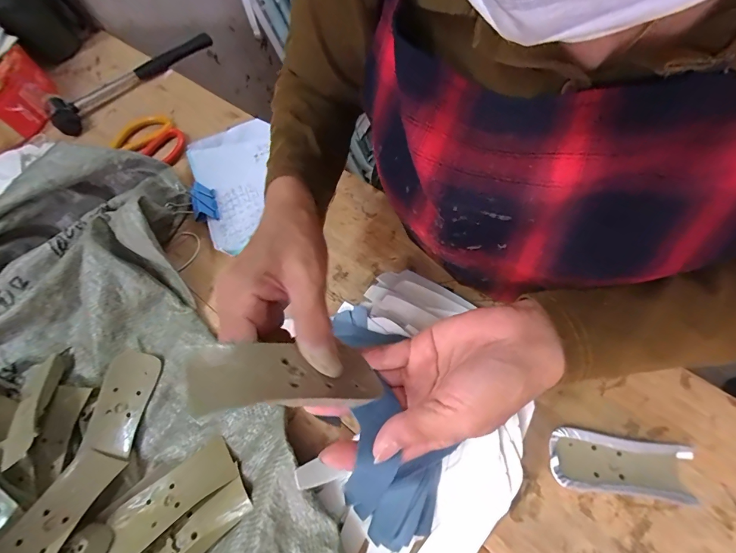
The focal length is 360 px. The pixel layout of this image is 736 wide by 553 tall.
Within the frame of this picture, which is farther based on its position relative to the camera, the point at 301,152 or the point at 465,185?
the point at 301,152

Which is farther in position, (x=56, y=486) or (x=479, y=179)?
(x=56, y=486)

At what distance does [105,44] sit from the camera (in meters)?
0.649

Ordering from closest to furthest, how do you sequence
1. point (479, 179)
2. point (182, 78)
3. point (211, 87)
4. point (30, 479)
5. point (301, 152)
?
point (479, 179) < point (301, 152) < point (30, 479) < point (182, 78) < point (211, 87)

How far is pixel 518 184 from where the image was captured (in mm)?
193

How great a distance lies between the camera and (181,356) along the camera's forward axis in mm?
373

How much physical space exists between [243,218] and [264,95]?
2.395 ft

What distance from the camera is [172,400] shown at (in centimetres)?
35.5

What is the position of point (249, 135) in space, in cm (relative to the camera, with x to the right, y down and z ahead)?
(-16.6, -19.8, 50.5)

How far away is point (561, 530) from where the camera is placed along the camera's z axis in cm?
29.3

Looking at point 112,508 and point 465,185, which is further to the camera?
point 112,508

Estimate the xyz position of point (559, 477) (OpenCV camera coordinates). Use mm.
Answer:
(157, 165, 296)

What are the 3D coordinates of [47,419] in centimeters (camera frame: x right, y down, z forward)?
(-30.2, 13.4, 33.9)

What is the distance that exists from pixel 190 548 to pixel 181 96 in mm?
587

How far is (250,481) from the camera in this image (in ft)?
1.001

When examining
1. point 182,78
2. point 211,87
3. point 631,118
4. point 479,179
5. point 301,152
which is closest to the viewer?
point 631,118

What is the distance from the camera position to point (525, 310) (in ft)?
0.732

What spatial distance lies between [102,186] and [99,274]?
149 millimetres

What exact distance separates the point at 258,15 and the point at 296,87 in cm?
63.8

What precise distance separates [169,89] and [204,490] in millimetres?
570

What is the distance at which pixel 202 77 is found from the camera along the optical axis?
2.673 ft

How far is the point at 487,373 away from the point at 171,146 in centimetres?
51.6

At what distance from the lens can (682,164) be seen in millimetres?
164
